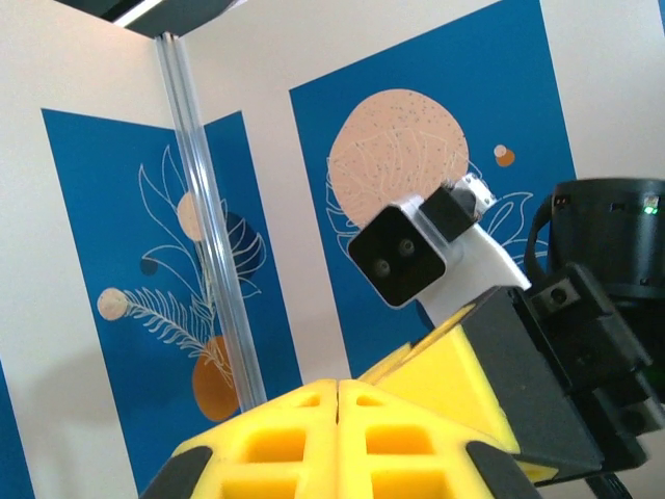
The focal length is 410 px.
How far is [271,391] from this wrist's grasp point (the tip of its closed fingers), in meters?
0.812

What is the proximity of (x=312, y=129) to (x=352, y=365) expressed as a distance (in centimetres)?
44.0

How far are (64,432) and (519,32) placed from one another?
0.841m

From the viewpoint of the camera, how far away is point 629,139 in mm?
537

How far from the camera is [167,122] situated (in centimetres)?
81.3

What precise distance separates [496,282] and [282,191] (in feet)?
2.079

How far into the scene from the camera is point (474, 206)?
184mm

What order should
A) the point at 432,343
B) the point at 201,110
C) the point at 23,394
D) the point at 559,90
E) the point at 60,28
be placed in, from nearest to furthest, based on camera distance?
the point at 432,343
the point at 23,394
the point at 559,90
the point at 60,28
the point at 201,110

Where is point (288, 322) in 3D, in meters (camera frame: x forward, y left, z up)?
(0.813, 0.089, -0.147)

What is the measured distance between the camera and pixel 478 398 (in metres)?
0.106

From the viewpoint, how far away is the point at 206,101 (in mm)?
833

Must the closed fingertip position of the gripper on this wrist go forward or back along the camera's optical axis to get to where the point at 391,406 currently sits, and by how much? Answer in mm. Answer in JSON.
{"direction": "back", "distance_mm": 17}

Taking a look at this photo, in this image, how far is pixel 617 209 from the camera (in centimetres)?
19.3

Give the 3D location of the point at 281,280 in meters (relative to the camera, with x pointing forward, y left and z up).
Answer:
(0.808, 0.103, -0.062)

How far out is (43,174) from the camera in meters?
0.583

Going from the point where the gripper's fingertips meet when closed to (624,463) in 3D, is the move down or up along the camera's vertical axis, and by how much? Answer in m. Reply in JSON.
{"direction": "down", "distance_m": 0.033}

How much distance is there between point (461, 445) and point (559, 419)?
7.5 centimetres

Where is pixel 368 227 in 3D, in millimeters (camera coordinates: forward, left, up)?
(197, -17, 10)

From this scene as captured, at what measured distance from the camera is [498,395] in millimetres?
110

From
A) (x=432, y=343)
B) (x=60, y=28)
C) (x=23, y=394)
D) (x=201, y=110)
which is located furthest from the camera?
(x=201, y=110)

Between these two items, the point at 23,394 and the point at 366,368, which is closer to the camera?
the point at 23,394

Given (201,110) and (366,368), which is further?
(201,110)

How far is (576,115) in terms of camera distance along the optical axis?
560mm

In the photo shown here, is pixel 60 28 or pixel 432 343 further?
pixel 60 28

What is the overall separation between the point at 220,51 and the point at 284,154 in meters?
0.251

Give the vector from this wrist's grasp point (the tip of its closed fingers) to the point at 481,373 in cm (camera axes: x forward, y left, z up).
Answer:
(1.7, -3.9, 0.1)

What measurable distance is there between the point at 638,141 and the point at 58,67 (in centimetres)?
85.1
